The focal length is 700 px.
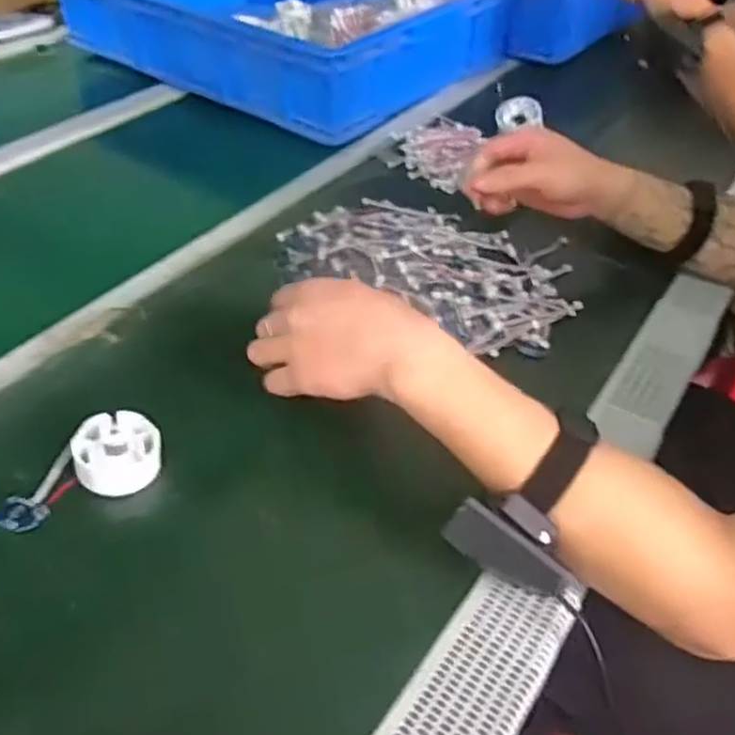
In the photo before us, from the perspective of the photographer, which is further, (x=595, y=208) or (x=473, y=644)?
(x=595, y=208)

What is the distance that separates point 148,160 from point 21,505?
0.77m

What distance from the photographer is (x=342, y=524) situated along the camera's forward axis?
569mm

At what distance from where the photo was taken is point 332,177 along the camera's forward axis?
788 mm

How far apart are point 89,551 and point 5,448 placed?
0.09 meters

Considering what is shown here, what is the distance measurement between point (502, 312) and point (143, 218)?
2.368ft

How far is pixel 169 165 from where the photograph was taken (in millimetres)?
1091

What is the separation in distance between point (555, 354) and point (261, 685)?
345mm

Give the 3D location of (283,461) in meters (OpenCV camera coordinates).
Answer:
(-0.068, 0.075, 0.565)

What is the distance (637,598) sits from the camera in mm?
400

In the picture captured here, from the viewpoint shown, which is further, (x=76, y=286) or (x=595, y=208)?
(x=76, y=286)

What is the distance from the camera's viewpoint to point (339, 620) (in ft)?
1.81

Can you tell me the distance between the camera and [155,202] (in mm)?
1110

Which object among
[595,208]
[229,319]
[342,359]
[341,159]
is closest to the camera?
[342,359]

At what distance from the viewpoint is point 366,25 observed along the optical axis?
92.2cm

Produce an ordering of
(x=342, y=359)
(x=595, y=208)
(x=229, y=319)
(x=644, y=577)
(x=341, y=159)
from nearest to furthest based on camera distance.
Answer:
(x=644, y=577) → (x=342, y=359) → (x=229, y=319) → (x=595, y=208) → (x=341, y=159)

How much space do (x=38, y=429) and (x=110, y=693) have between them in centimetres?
18.3

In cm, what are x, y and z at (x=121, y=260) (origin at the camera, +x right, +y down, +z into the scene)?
(-39.8, -17.3, 111.5)

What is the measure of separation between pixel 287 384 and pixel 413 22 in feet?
1.99

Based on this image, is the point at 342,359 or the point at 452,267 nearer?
the point at 342,359

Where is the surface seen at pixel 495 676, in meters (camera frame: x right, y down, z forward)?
(0.068, 0.165, 0.386)

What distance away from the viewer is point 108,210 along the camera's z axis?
1.08 m

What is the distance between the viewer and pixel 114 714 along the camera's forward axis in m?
0.44
